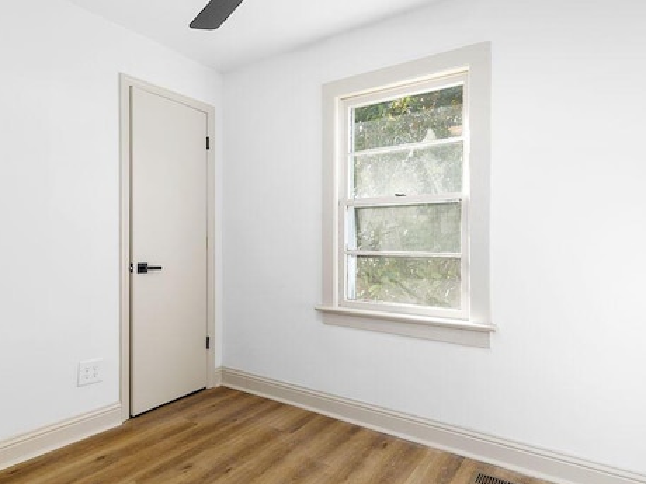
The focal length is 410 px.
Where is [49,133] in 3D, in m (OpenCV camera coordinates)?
(-1.55, -0.61, 2.28)

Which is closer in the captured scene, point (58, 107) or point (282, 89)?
point (58, 107)

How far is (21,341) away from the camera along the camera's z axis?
2.15 meters

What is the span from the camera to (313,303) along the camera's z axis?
9.56 ft

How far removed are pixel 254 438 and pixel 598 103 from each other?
255 cm

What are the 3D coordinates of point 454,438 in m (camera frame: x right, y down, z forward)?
(0.74, 1.11, 2.35)

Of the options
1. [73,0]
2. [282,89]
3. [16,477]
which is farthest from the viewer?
[282,89]

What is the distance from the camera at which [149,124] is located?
281cm

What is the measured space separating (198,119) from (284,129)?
27.7 inches

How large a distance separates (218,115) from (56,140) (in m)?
1.34

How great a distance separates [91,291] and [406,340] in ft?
6.42

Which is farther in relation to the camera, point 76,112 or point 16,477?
point 76,112

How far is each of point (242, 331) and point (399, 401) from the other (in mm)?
1361

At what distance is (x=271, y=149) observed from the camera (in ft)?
10.2

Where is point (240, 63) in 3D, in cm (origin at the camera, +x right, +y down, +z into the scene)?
(-65, -139, 322)

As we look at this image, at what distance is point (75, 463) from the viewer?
212cm

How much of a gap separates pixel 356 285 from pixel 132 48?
2.18 m

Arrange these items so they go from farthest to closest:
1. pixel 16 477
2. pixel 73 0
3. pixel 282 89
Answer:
pixel 282 89 > pixel 73 0 > pixel 16 477

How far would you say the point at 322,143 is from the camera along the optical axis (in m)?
2.87

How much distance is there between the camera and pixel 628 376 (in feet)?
6.40

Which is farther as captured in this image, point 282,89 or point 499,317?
point 282,89

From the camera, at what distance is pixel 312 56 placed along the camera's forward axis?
293cm

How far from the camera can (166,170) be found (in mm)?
2929
